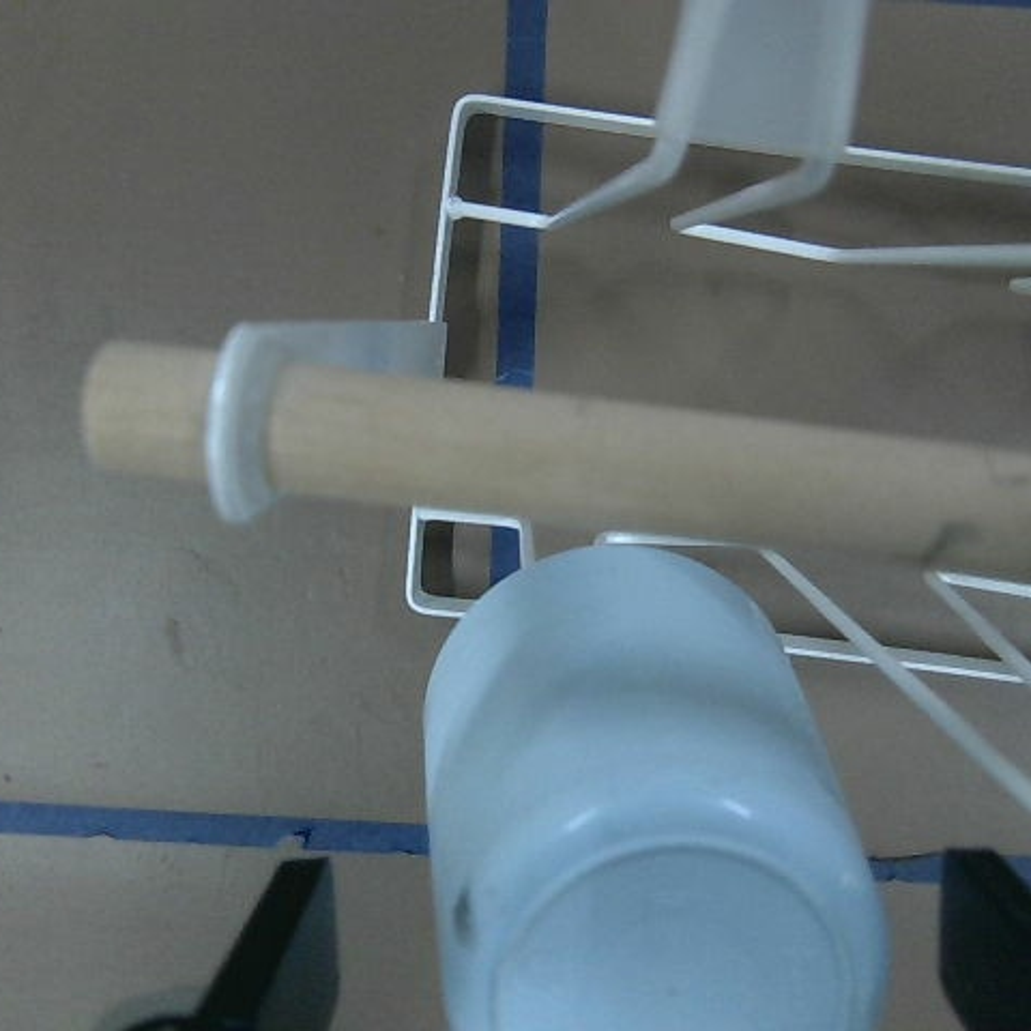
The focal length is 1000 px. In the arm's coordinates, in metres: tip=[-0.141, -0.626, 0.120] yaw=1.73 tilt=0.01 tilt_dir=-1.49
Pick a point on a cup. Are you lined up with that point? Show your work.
Cup: pixel (649, 836)
Going straight down, the gripper lands at: (629, 875)
Offset right in the picture ≈ 0.000 m
Offset up in the picture ≈ 0.023 m
Picture right, in the arm's axes = (cos(yaw), sin(yaw)) = (cos(1.73), sin(1.73)) = (-0.159, 0.987)
Picture up, in the arm's axes = (-sin(yaw), cos(yaw)) = (-0.987, -0.159)
Move = offset right * picture right + offset up * picture up = 0.000 * (-0.159, 0.987) + 0.023 * (-0.987, -0.159) = (-0.023, -0.004) m
Goal = tip + move = (-0.141, -0.626) + (-0.023, -0.004) = (-0.164, -0.630) m
Distance to move = sqrt((-0.023)^2 + (-0.004)^2) = 0.023 m
Lined up (within 0.02 m)? 0.023 >= 0.02, so no
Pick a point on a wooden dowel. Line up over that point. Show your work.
Wooden dowel: pixel (722, 462)
Going straight down, the gripper lands at: (629, 875)
Offset right in the picture ≈ 0.006 m
Offset up in the picture ≈ 0.069 m
Picture right, in the arm's axes = (cos(yaw), sin(yaw)) = (cos(1.73), sin(1.73)) = (-0.159, 0.987)
Picture up, in the arm's axes = (-sin(yaw), cos(yaw)) = (-0.987, -0.159)
Move = offset right * picture right + offset up * picture up = 0.006 * (-0.159, 0.987) + 0.069 * (-0.987, -0.159) = (-0.069, -0.005) m
Goal = tip + move = (-0.141, -0.626) + (-0.069, -0.005) = (-0.210, -0.631) m
Distance to move = sqrt((-0.069)^2 + (-0.005)^2) = 0.069 m
Already lined up (within 0.02 m)? 0.069 >= 0.02, so no
